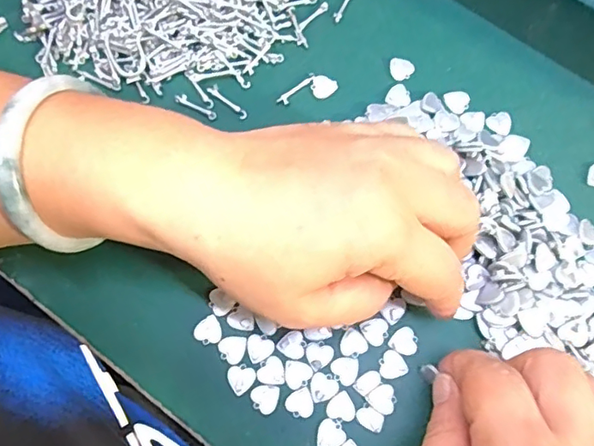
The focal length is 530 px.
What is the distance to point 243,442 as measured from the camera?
0.227 meters

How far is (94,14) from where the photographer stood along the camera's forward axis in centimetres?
27.7

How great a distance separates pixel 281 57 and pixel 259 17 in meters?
0.024

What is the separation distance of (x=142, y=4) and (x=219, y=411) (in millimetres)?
203

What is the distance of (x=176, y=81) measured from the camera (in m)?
0.274

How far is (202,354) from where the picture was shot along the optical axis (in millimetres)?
237

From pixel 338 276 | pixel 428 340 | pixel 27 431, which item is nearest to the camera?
pixel 27 431

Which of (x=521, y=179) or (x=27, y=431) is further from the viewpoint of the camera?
(x=521, y=179)

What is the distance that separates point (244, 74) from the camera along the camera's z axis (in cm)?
27.3

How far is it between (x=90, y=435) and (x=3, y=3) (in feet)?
0.774

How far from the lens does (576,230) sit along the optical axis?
24.8 centimetres

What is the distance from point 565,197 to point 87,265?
22.8 centimetres

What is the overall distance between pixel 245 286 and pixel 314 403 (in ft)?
0.250

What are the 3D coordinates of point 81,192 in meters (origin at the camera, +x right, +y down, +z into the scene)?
(-0.074, -0.010, 0.183)

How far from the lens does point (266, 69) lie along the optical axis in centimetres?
27.5

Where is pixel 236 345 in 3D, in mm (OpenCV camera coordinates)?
(-27, 54, 237)

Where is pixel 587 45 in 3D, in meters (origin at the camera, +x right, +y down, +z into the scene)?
(0.152, -0.093, 0.280)

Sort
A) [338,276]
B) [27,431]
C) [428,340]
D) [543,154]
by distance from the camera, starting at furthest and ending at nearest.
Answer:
[543,154], [428,340], [338,276], [27,431]

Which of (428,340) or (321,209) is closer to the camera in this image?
(321,209)

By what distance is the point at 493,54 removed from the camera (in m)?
0.280

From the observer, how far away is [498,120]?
0.875ft
